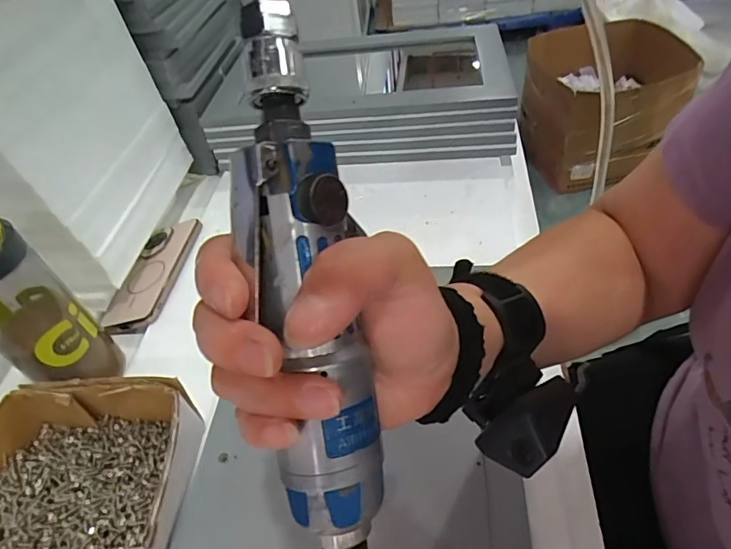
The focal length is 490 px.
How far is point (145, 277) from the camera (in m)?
0.59
